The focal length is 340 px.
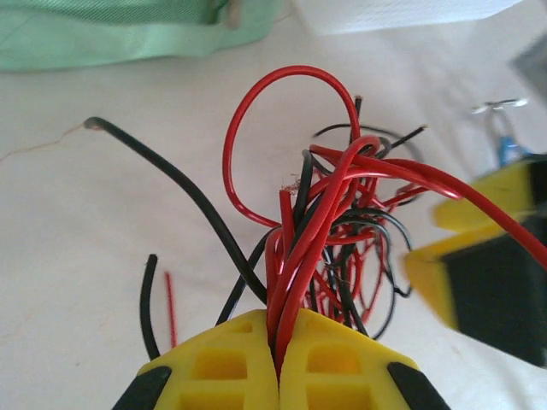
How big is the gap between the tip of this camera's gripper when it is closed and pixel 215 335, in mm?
23

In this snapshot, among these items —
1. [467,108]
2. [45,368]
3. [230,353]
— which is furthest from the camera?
[467,108]

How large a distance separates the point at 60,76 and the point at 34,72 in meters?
0.016

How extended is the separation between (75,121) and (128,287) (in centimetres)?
12.6

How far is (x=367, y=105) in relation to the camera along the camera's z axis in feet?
1.100

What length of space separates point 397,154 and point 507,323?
0.740 ft

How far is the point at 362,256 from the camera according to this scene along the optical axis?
28.8cm

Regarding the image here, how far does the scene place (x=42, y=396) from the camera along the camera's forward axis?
0.200 m

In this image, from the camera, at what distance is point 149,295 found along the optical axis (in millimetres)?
231

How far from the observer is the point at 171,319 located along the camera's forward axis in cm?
23.3

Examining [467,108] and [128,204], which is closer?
[128,204]

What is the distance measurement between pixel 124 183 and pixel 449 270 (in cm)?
21.4

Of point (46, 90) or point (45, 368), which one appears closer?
point (45, 368)

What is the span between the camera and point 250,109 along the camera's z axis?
29.2 cm

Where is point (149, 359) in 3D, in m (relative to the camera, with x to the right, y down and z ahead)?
(-0.084, 0.103, 0.223)

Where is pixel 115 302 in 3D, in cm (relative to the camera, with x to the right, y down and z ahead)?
(-10.6, 6.6, 22.4)

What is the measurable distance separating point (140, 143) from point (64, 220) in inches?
2.96

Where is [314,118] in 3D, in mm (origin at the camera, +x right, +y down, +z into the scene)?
(37, -80, 311)

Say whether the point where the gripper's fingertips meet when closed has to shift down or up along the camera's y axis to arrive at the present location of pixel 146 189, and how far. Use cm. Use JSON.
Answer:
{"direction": "up", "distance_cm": 4.6}

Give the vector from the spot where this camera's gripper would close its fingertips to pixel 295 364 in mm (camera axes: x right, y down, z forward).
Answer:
(3, -4, -29)

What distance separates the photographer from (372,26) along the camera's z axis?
0.345m

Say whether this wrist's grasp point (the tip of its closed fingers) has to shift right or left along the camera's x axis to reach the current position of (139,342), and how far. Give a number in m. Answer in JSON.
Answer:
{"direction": "left", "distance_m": 0.091}

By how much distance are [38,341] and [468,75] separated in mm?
487

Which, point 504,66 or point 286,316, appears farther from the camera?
point 504,66

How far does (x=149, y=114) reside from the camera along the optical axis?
0.859ft

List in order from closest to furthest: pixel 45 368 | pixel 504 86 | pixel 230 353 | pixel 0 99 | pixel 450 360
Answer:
1. pixel 230 353
2. pixel 45 368
3. pixel 0 99
4. pixel 450 360
5. pixel 504 86

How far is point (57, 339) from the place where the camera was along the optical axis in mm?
209
